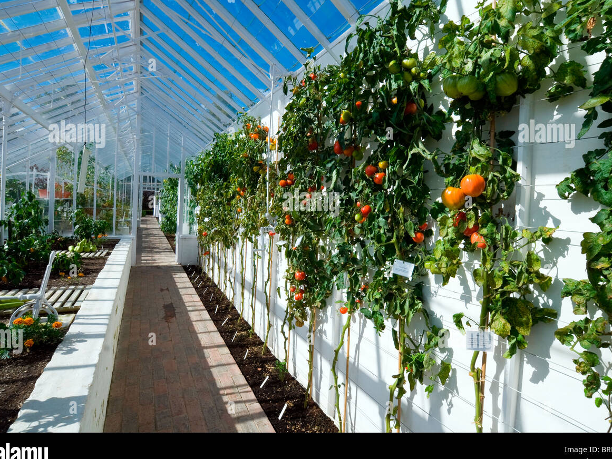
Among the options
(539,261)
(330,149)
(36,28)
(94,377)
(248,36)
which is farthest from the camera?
(36,28)

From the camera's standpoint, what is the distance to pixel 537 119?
1.28 metres

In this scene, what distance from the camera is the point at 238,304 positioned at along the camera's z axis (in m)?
5.28

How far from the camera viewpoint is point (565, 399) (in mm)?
1190

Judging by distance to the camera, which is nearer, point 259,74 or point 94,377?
point 94,377

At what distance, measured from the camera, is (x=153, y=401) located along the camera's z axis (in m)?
2.85

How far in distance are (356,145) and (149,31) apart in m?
4.79

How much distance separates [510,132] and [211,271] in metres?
6.75

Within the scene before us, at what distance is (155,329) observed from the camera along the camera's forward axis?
4.42 metres

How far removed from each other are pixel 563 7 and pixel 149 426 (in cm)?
325

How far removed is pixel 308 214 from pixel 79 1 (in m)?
4.02

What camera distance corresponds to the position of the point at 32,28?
13.7 feet

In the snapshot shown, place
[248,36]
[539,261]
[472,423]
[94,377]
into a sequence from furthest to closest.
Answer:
[248,36]
[94,377]
[472,423]
[539,261]

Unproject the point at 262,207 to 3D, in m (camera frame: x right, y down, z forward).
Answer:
(-0.50, -0.25, 4.00)

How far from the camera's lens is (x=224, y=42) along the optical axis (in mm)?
3759

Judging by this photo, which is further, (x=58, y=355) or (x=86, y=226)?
(x=86, y=226)

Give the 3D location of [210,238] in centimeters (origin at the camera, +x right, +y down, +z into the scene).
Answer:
(-180, 17, 660)

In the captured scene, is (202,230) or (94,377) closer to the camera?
(94,377)

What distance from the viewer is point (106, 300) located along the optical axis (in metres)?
3.23

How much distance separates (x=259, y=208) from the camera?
408cm

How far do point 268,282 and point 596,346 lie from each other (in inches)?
130

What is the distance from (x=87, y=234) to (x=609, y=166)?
27.9 feet

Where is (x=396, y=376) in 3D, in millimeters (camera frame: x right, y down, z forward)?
(472, 769, 1825)
